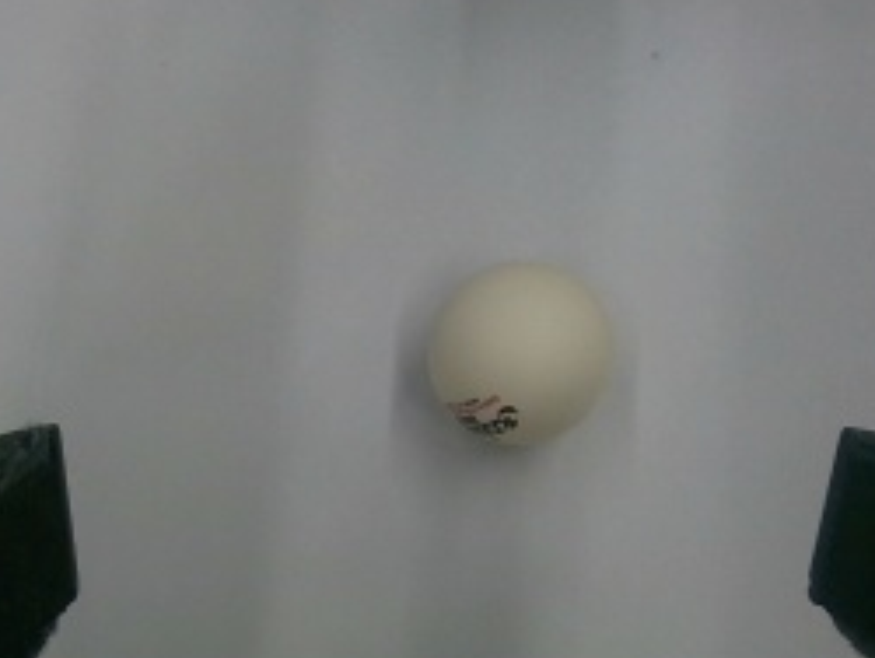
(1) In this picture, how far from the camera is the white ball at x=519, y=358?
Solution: ~15.2 centimeters
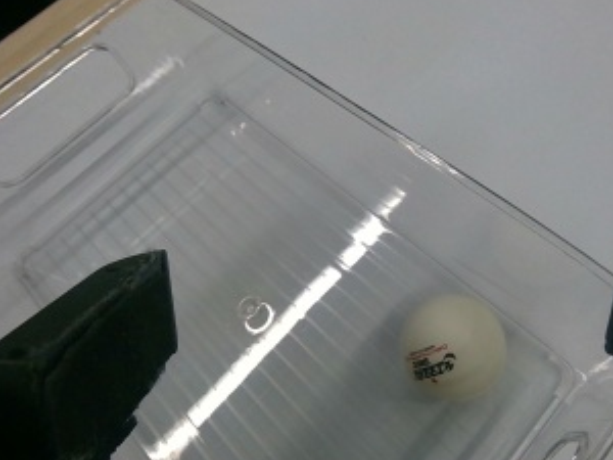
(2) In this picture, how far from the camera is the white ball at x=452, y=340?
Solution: ~15.5 centimeters
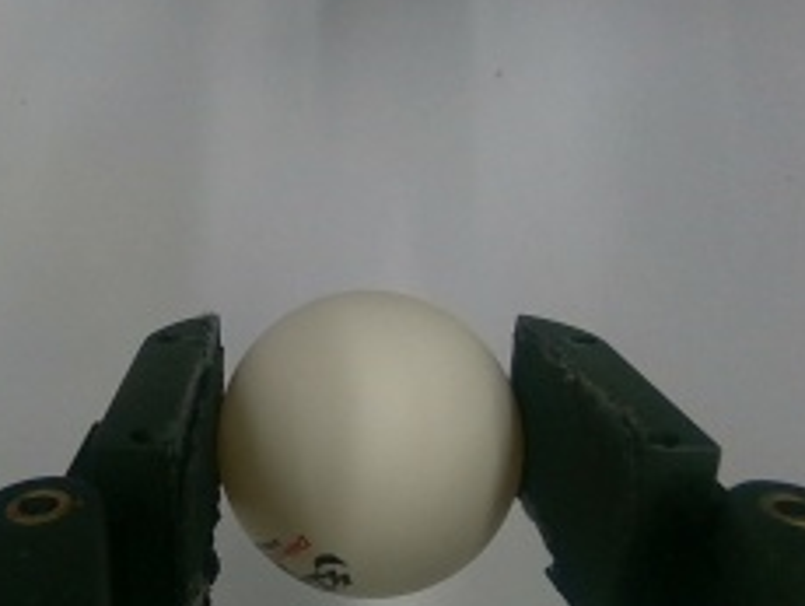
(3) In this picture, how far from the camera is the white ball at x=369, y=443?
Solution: ~7.8 centimeters
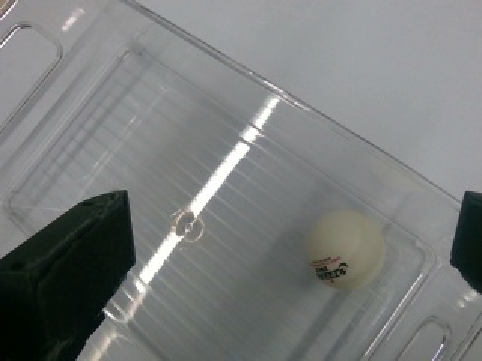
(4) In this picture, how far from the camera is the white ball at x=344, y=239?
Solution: ~15.1 centimeters
